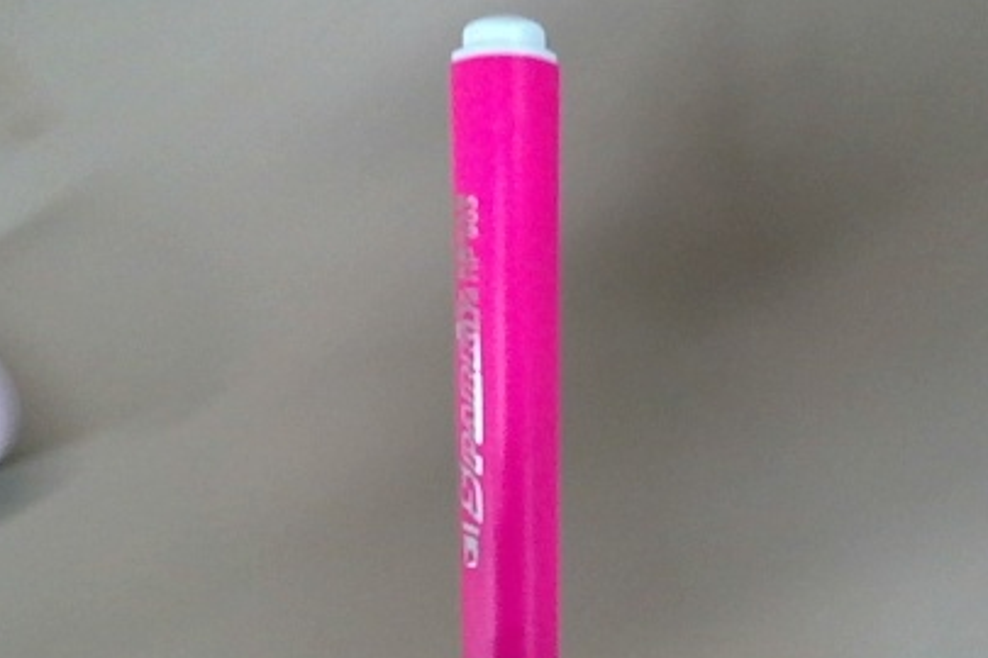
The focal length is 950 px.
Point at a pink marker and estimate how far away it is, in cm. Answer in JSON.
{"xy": [503, 64], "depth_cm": 11.8}
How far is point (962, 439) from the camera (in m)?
0.377
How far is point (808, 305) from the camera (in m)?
0.352
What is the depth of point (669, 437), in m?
0.377
